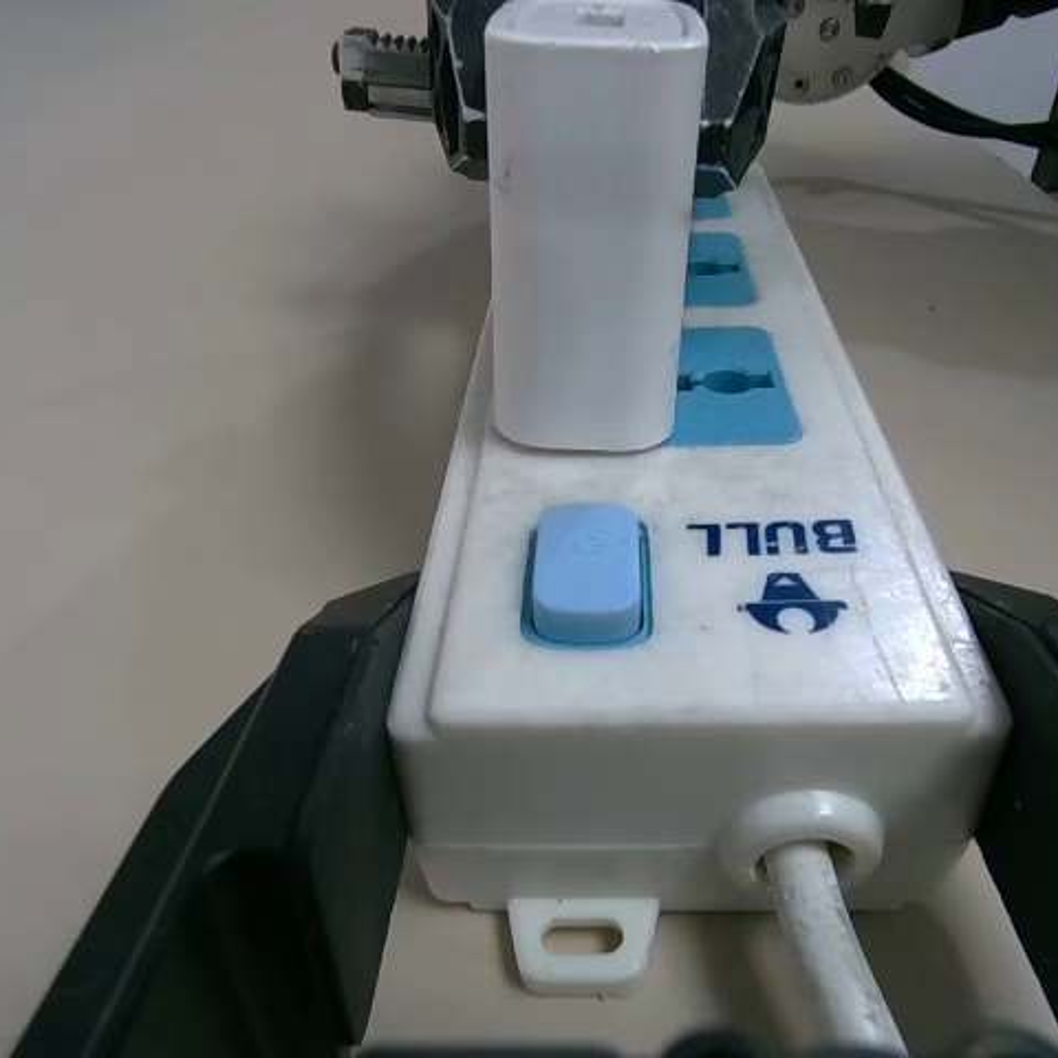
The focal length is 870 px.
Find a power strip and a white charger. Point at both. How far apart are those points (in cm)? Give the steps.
Power strip: at (812, 565), depth ≈ 9.2 cm
White charger: at (585, 232), depth ≈ 9.0 cm
Offset across the image ≈ 4.2 cm
Depth offset = 9.2 - 9.0 = 0.2 cm
Total distance = √(offset across the image² + depth offset²) = √(4.2² + 0.2²) = 4.2 cm
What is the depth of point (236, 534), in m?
0.154
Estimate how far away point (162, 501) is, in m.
0.162
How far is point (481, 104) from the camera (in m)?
0.110
